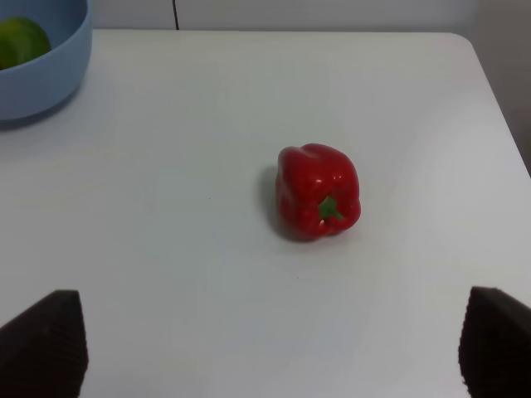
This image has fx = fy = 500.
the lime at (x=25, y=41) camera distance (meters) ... 0.515
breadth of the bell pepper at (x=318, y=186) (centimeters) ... 7.3
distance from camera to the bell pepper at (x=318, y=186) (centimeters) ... 41.8
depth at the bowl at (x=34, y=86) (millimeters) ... 487
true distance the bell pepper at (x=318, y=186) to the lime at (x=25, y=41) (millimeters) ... 339
